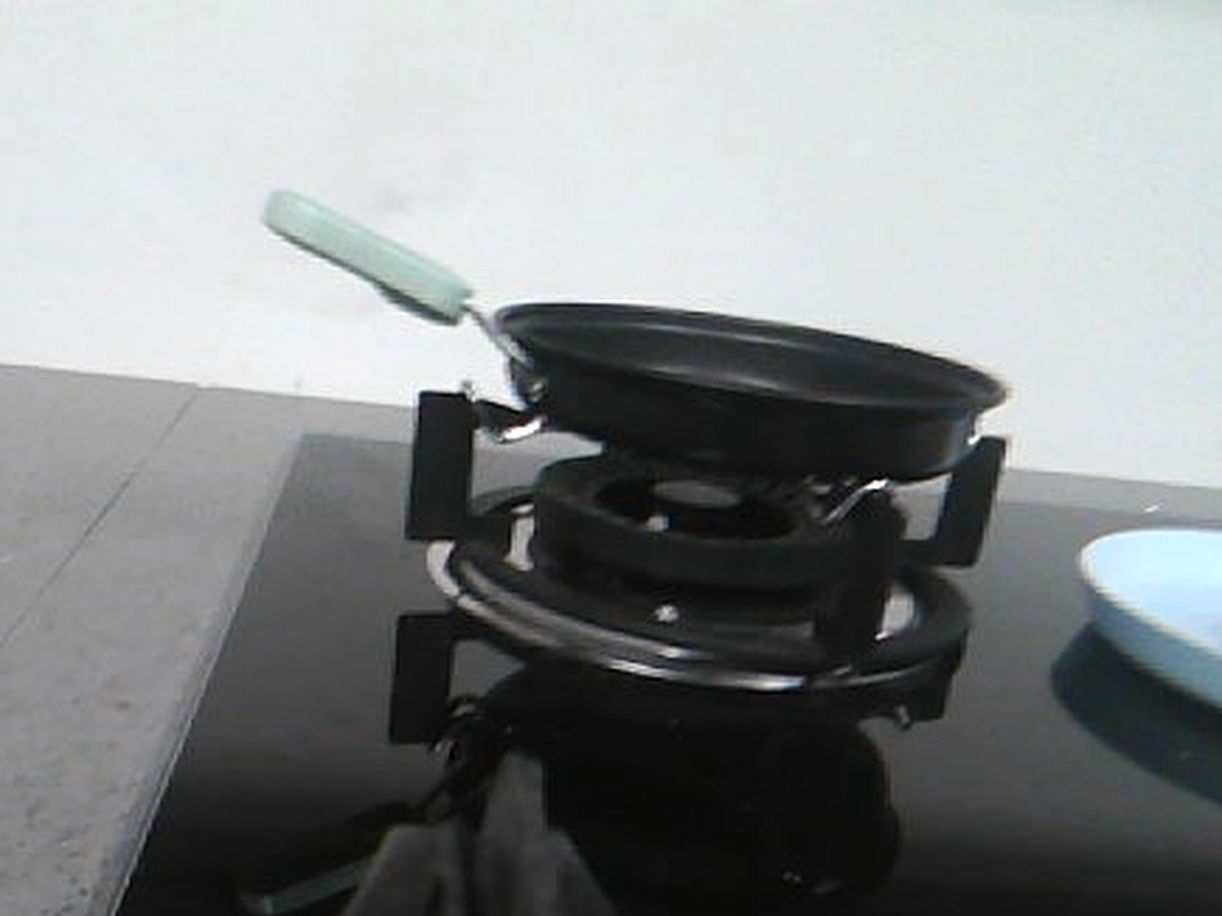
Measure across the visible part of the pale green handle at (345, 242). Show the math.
Actual span ≈ 6.0 cm
Edge pixels: (268, 200), (466, 307)
Apparent span = √((466 − 268)² + (307 − 200)²) = 225 px
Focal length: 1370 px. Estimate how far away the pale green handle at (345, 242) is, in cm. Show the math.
Distance from the camera = focal length × actual span ÷ apparent span = 1370 × 6.0 ÷ 225 = 36.5 cm
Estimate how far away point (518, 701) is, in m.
0.378
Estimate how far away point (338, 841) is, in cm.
30.0
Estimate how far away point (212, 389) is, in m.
0.718
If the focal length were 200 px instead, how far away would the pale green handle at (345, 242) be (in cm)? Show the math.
Distance from the camera = focal length × actual span ÷ apparent span = 200 × 6.0 ÷ 225 = 5.3 cm
